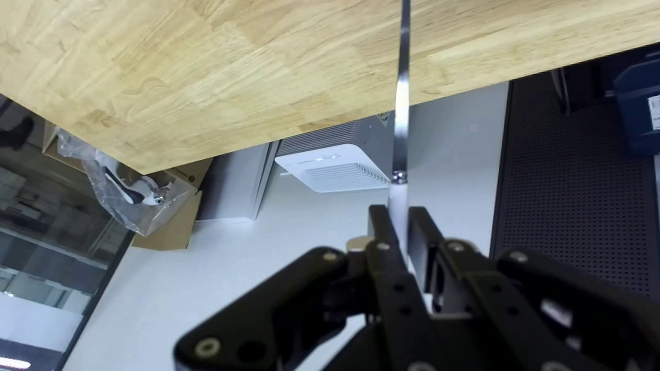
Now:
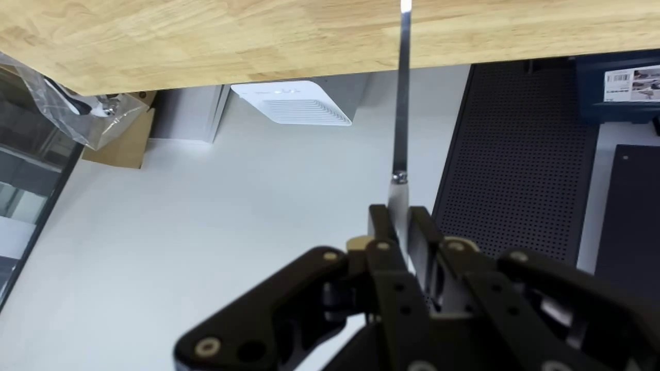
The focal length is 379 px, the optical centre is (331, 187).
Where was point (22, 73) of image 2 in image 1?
[87, 169]
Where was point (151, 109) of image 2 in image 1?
[199, 192]
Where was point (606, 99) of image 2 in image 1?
[655, 127]
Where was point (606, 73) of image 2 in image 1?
[649, 99]
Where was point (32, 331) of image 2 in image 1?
out of view
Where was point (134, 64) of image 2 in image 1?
[195, 132]
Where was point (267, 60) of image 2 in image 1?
[318, 107]
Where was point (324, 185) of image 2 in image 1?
hidden
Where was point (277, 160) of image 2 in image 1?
[320, 228]
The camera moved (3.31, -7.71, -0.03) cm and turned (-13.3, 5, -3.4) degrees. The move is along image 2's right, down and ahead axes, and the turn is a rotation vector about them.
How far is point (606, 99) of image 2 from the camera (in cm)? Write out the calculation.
In image 1: (655, 127)
Lens distortion: small
Without the rotation = (655, 127) rotated by (13.3, -5, 3.4) degrees = (623, 58)
Shift in y = 58 − 99 = -41 px
Pixels from centre = 58 − 187 = -129 px
Depth = (focal length × move down − pixels from centre × move ahead) ÷ shift = (379 × (-7.71) − (-129) × (-0.03)) ÷ (-41) = (-2922.09 − 3.87) ÷ (-41) = -2925.96 ÷ (-41) = 71.4 cm
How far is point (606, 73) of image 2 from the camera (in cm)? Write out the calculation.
In image 1: (649, 99)
Lens distortion: small
Without the rotation = (649, 99) rotated by (13.3, -5, 3.4) degrees = (625, 28)
Shift in y = 28 − 73 = -45 px
Pixels from centre = 28 − 187 = -159 px
Depth = (focal length × move down − pixels from centre × move ahead) ÷ shift = (379 × (-7.71) − (-159) × (-0.03)) ÷ (-45) = (-2922.09 − 4.77) ÷ (-45) = -2926.86 ÷ (-45) = 65.0 cm
